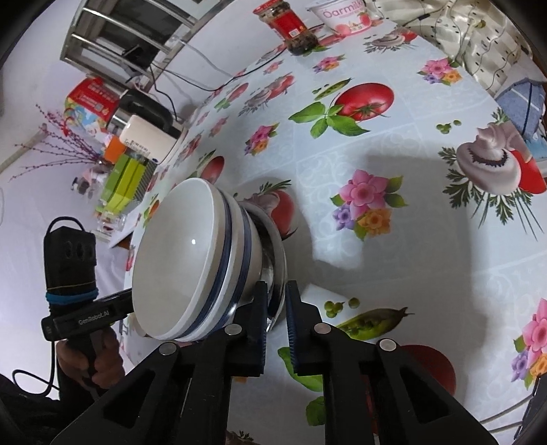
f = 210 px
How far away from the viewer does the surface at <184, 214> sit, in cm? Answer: 16.7 cm
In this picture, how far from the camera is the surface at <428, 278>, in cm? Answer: 9.9 cm
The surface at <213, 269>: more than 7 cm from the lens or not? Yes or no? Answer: yes
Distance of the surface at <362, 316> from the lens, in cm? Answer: 11.7 cm
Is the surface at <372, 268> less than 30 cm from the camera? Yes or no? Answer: yes
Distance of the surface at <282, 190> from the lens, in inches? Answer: 8.0 in
